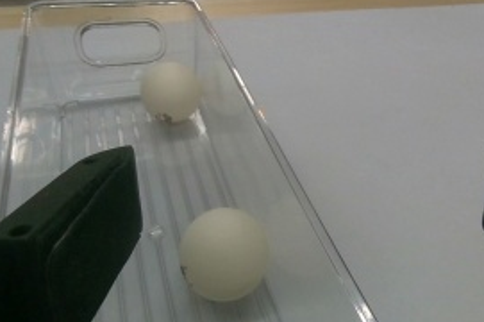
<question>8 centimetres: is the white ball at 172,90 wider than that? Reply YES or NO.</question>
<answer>NO</answer>
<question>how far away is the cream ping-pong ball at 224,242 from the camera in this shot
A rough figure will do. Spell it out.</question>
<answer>Sixteen centimetres</answer>
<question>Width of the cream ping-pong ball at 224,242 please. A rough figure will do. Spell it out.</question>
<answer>Four centimetres</answer>
